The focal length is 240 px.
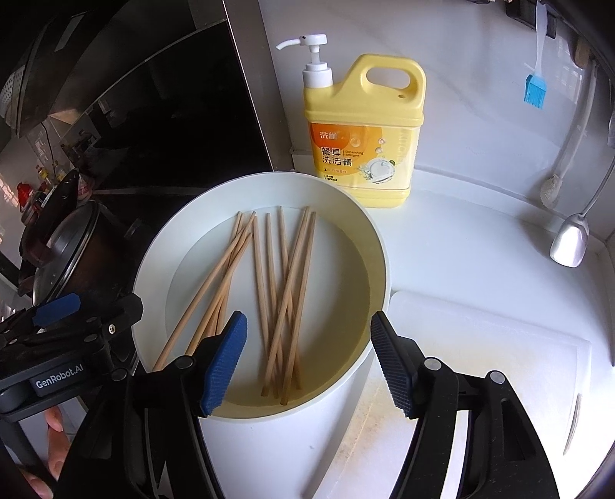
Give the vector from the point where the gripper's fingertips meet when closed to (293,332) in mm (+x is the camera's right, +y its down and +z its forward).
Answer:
(-17, 35, 103)

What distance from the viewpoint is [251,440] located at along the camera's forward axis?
0.650 feet

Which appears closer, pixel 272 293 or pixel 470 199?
pixel 272 293

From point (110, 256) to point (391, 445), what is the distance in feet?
1.303

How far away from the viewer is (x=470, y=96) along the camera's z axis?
19.7cm

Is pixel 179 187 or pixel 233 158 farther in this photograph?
pixel 179 187

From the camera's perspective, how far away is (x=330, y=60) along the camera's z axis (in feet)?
0.746

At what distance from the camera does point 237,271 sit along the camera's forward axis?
0.284m

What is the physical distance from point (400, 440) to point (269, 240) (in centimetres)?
27.8

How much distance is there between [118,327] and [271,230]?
23.4cm

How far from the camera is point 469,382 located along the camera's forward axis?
0.200 ft

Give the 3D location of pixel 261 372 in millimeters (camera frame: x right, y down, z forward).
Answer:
(-48, 111, 218)

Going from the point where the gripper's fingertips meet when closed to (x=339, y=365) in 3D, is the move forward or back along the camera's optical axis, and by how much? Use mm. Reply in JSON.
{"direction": "forward", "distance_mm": 84}

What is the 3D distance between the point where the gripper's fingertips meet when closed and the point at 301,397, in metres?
0.117

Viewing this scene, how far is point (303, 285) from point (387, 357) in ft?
0.584

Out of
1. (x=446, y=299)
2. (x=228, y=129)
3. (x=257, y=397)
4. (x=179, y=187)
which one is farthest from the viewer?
(x=179, y=187)

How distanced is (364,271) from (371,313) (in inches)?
2.17

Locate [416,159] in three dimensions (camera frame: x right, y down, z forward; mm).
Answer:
(168, -162, 319)

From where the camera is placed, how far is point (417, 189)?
13.80 inches

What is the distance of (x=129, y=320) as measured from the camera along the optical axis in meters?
0.106

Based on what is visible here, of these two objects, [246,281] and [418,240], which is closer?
[246,281]

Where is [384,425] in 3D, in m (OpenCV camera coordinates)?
(0.074, 0.159, 0.183)

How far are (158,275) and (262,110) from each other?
0.260 meters

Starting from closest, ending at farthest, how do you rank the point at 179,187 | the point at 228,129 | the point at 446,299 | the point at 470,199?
the point at 446,299, the point at 228,129, the point at 470,199, the point at 179,187

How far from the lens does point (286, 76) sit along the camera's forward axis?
0.265 m

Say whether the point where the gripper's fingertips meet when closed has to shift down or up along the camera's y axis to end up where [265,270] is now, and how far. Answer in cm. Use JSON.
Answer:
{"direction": "up", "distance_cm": 2.7}

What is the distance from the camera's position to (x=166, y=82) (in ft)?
0.723
